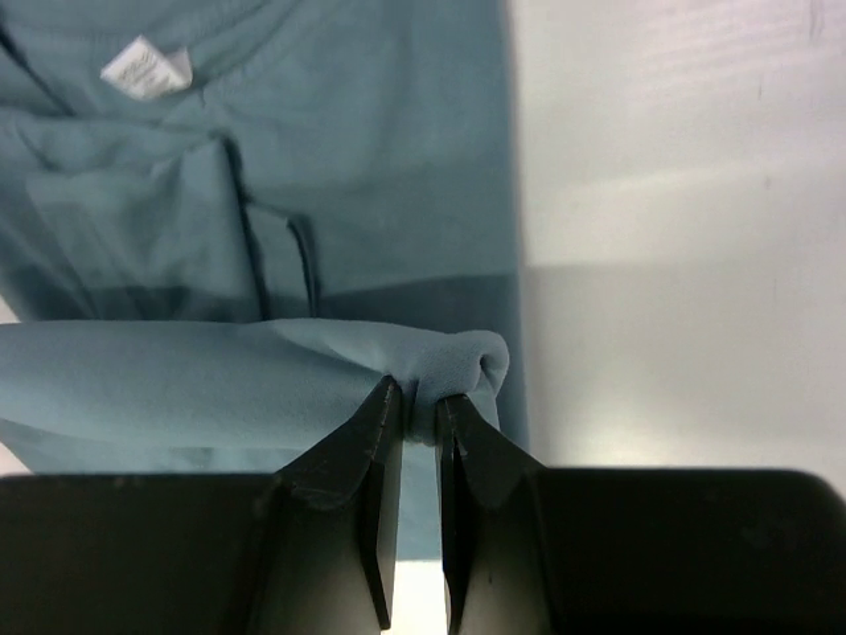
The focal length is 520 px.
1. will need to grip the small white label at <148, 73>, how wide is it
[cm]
Around 2.9 cm.
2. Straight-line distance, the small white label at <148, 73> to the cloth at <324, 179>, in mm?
Around 76 mm.
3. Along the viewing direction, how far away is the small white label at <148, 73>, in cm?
Around 19.3 cm.
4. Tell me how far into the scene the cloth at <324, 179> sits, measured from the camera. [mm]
Around 199 mm.
